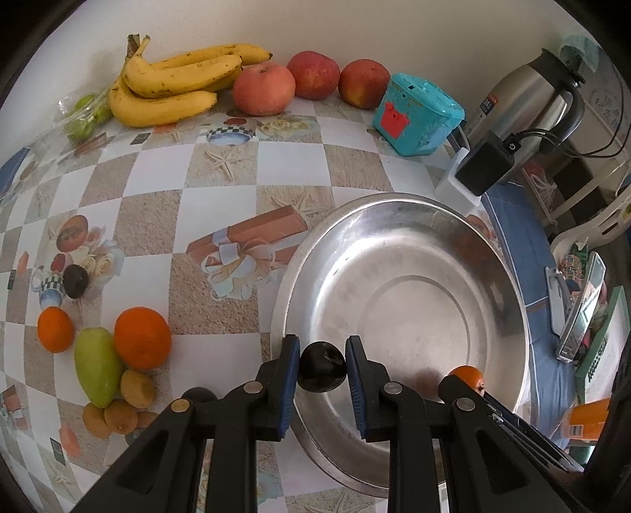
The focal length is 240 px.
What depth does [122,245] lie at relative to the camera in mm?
149

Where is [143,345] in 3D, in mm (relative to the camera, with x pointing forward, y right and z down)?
(108, -100, 38)

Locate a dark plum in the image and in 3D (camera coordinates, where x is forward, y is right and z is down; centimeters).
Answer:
(322,368), at (10.9, 0.1, 4.3)

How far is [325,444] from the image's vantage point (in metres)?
0.12

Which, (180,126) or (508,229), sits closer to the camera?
(180,126)

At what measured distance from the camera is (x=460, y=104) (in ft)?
1.11

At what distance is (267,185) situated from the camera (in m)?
0.19

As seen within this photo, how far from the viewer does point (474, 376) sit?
0.14 meters

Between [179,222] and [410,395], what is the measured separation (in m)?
0.19

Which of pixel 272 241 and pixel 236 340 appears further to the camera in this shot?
pixel 272 241

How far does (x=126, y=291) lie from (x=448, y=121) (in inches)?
13.64

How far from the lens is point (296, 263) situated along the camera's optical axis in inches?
5.60

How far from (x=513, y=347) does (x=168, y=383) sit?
0.29m

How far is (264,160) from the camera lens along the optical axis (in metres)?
0.20

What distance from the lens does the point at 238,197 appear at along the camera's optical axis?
184 millimetres

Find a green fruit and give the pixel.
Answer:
[96,364]

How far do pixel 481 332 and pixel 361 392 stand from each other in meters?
0.18

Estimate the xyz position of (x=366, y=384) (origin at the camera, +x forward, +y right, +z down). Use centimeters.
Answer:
(8.2, 1.7, 3.9)

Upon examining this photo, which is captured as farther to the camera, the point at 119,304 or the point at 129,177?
the point at 129,177
